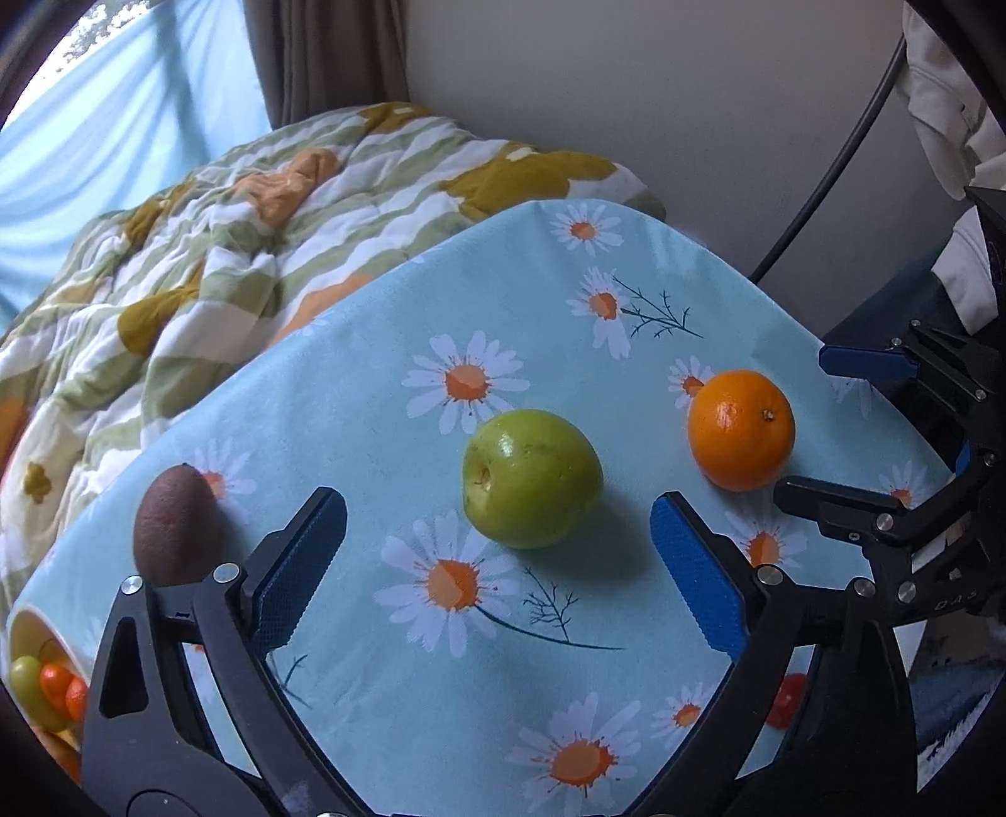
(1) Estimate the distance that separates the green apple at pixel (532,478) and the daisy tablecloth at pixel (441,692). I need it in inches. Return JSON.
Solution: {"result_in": 4.0}
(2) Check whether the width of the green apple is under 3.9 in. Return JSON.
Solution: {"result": true}
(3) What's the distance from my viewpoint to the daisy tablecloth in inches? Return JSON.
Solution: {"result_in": 4.7}
